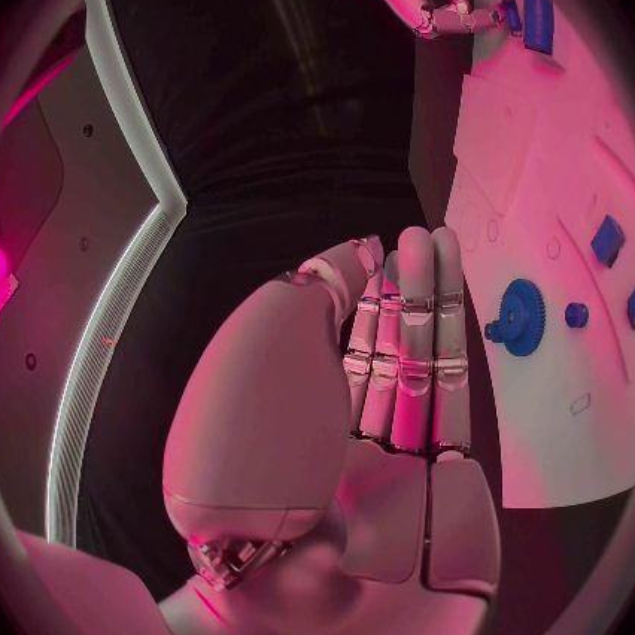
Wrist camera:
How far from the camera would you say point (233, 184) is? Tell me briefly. Point (233, 184) sits about 122.8 centimeters away.
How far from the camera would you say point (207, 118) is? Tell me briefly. Point (207, 118) sits about 96.8 centimeters away.
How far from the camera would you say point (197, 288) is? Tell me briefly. Point (197, 288) sits about 88.7 centimeters away.
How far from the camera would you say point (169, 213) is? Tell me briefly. Point (169, 213) sits about 123.4 centimeters away.
